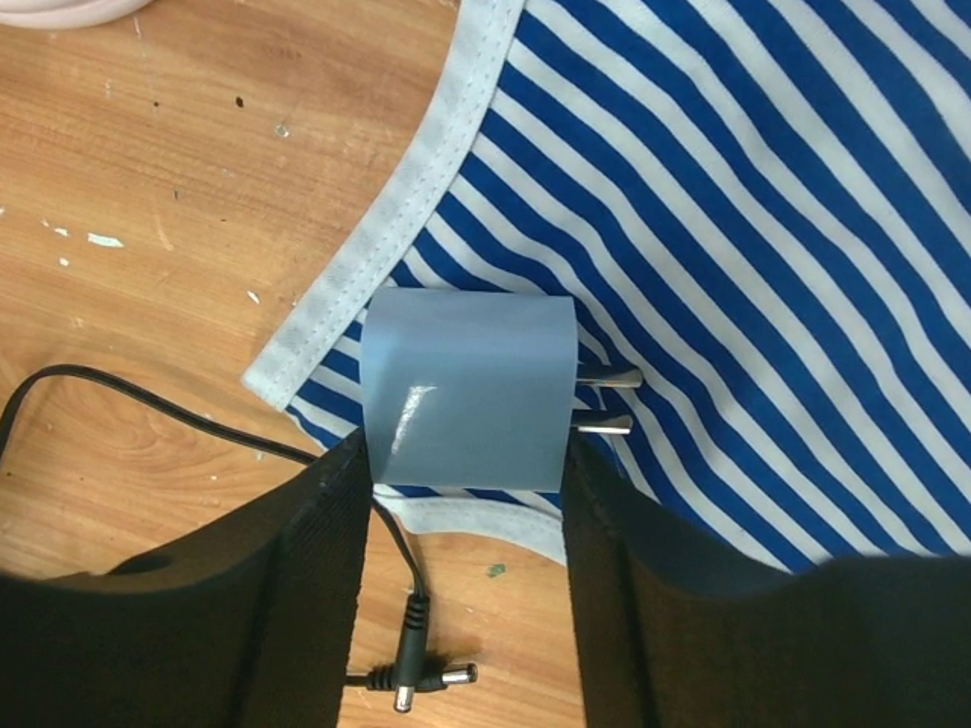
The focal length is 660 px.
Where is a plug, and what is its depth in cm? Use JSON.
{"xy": [466, 392], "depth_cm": 12.8}
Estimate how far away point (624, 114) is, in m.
0.128
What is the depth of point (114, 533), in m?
0.193
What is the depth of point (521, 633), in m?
0.192
